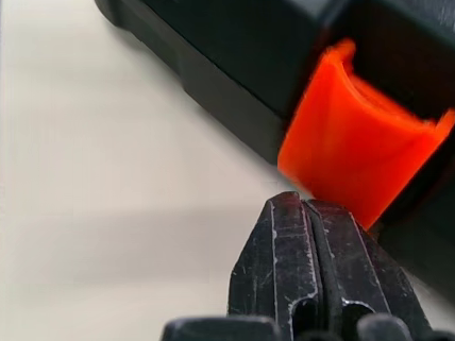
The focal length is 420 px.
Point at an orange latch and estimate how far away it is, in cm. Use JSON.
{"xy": [363, 145], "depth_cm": 7.7}
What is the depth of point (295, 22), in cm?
8.1
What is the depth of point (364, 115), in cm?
7.3
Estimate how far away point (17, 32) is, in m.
0.144
